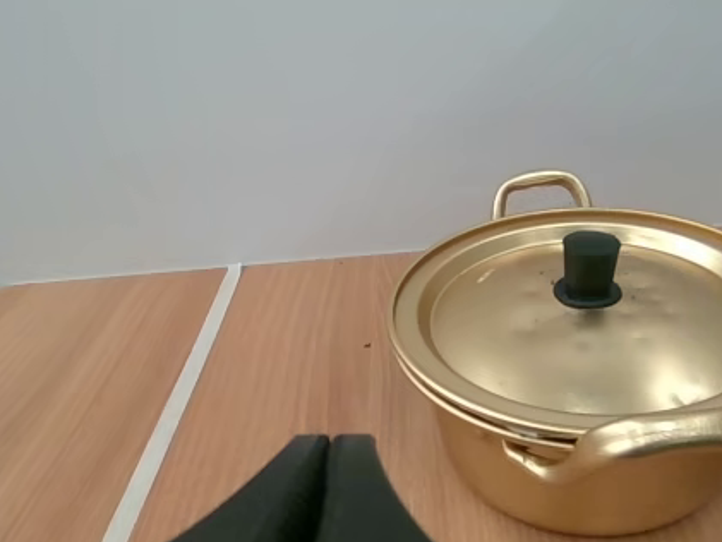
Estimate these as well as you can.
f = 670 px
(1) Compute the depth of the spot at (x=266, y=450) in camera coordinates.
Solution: 332 mm
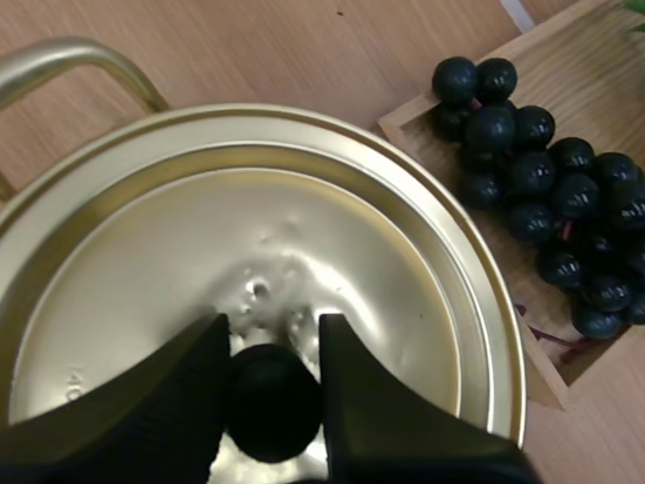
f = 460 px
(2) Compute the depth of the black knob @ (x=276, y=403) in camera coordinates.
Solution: 113 mm
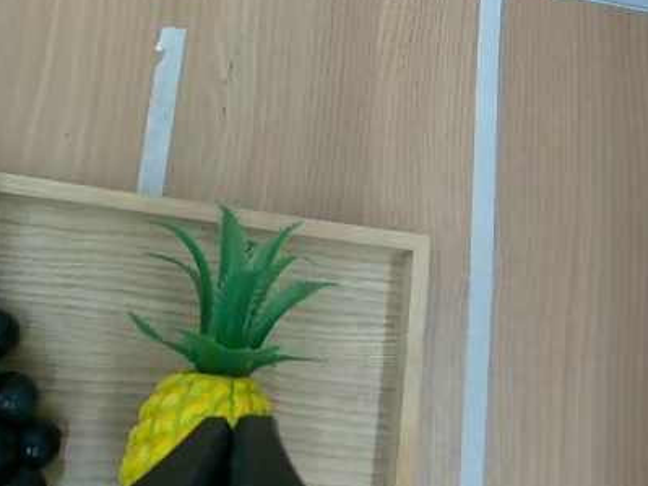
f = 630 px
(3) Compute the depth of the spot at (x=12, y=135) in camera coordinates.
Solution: 292 mm
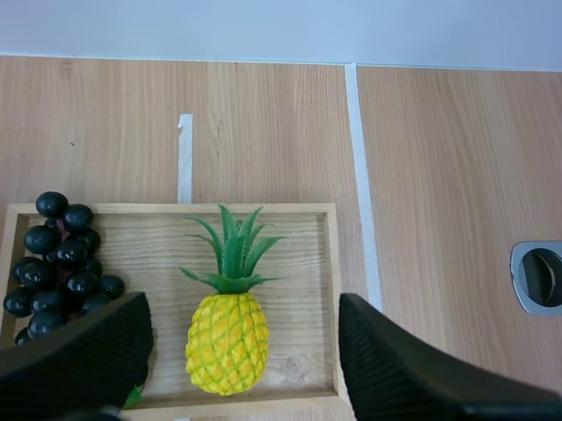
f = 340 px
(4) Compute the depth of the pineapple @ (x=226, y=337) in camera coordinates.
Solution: 217 mm
